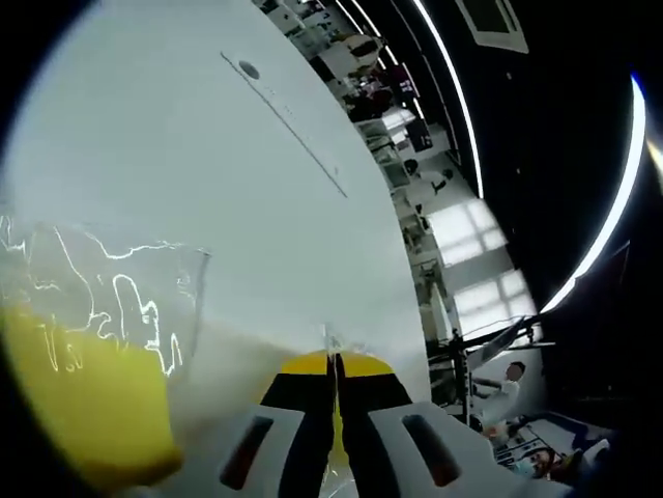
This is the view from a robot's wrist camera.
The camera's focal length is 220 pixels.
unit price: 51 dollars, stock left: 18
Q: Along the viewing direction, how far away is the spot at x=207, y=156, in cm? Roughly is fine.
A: 12 centimeters.
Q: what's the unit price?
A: 51 dollars
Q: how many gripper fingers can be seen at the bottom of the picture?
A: there are two gripper fingers.
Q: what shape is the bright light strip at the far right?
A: a long curved arc
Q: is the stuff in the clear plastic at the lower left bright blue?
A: no, it's yellow.
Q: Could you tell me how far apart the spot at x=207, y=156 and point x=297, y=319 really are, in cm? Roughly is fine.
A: I'd say 13 centimeters.
